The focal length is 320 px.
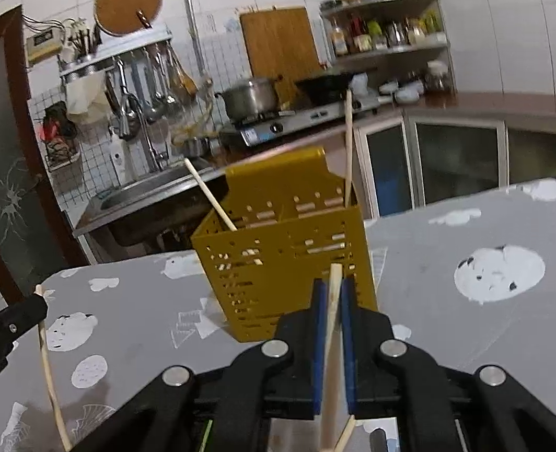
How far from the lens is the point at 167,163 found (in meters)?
1.498

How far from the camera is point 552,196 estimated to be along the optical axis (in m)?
0.371

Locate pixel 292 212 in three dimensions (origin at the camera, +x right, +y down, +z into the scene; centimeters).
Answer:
(1.5, -1.4, 34.3)

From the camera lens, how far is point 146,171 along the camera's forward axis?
5.028 ft

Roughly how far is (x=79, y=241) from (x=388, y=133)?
1685 millimetres

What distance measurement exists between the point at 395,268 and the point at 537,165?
106.7cm

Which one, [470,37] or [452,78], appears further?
[452,78]

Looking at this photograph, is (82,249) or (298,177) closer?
(298,177)

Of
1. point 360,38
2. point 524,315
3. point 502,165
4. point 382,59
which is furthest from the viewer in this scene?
point 382,59

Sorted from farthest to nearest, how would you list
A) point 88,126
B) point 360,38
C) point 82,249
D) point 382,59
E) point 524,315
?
1. point 382,59
2. point 360,38
3. point 82,249
4. point 88,126
5. point 524,315

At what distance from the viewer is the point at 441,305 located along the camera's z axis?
287 millimetres

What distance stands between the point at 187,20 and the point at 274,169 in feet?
5.089

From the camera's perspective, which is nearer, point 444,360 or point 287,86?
point 444,360

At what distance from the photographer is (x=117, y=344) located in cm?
36.9

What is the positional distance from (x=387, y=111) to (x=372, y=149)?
247 millimetres

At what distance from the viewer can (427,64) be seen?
1.699m

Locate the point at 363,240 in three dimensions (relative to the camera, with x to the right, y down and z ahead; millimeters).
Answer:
(72, 13, 264)

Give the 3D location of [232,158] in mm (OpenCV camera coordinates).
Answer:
(-182, -261, 1243)

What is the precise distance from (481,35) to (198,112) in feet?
5.324

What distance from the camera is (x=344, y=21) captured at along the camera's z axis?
167.7 centimetres

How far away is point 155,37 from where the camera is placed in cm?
130.0

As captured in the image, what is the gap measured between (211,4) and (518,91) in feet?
5.731

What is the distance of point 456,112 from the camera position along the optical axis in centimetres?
115.5
